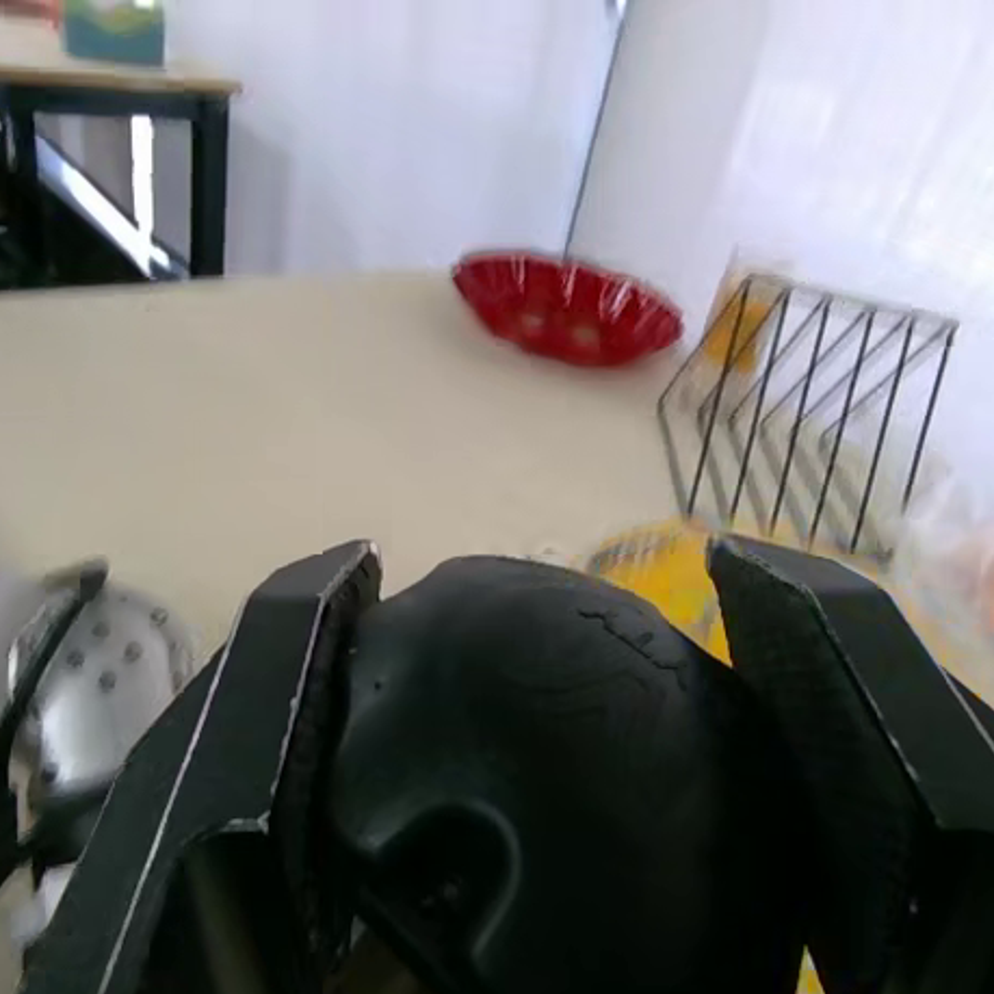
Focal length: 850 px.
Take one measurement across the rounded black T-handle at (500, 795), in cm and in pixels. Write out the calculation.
Real span ≈ 3.9 cm
Edge pixels: (330, 794), (789, 798)
Span in pixels = sqrt((789 - 330)^2 + (798 - 794)^2) = 459 px
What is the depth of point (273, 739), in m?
0.06
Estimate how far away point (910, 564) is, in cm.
62.1
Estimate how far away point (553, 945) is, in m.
0.06
